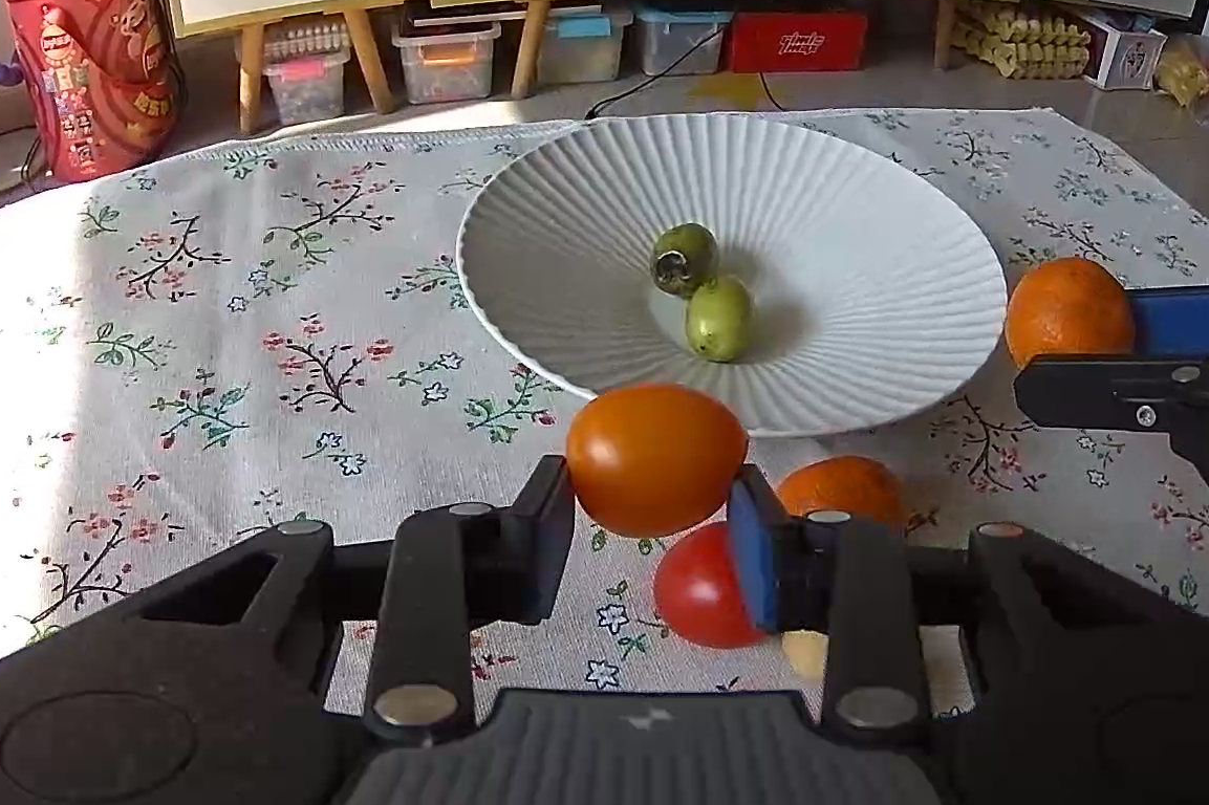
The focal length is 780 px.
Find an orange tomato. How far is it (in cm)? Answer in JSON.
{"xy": [654, 458], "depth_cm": 13.9}
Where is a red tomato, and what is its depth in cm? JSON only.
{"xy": [702, 589], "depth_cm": 19.3}
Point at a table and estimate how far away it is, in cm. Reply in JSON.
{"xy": [201, 338], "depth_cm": 27.9}
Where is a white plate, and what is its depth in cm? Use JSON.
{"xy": [883, 338], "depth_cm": 28.3}
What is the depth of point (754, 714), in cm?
6.0
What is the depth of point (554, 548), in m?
0.117
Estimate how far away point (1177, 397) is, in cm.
13.5
